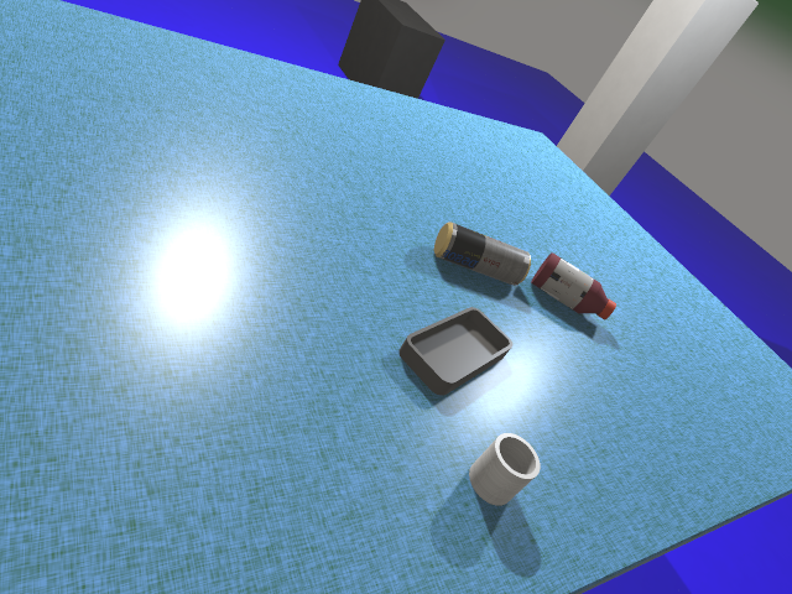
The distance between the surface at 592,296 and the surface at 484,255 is 18cm.
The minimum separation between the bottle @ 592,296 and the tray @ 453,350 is 17cm.
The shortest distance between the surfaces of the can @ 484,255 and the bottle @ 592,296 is 3cm.
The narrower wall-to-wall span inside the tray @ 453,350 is 6cm.
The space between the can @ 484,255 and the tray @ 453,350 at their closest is 10cm.
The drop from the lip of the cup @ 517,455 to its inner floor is 4cm.
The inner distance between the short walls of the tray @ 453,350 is 14cm.
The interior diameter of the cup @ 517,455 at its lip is 4cm.
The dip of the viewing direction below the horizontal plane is 35 deg.
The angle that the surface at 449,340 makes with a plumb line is 90 deg.
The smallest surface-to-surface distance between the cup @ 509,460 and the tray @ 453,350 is 8cm.
